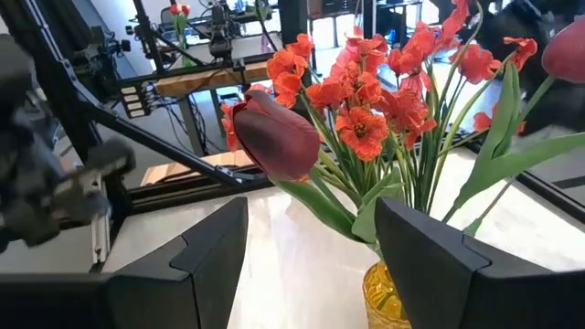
- Which side of the leaf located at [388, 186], left or right from the camera's view, can a gripper come in from sideways with no risk of bumping the bloom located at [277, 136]?
A: left
B: right
- B
- If the leaf were slid straight up to the top edge of the photo, would it still be in the left half?
A: no
B: yes
- A
